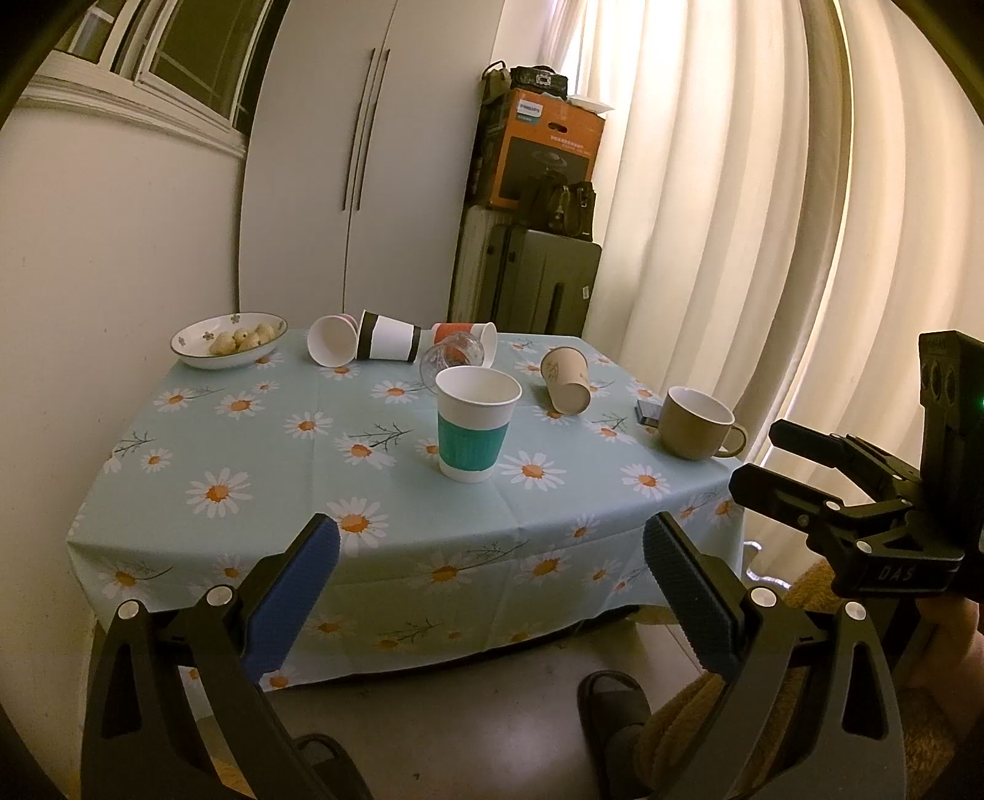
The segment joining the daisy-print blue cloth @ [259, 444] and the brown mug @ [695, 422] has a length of 0.487 m.
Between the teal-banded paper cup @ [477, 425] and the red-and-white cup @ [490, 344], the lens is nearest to the teal-banded paper cup.
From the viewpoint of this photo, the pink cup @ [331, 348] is 0.502 m away.
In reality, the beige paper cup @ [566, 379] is 0.059 m wide.
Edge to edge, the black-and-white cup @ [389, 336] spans 0.062 m.
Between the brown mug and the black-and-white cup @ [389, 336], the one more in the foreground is the brown mug.
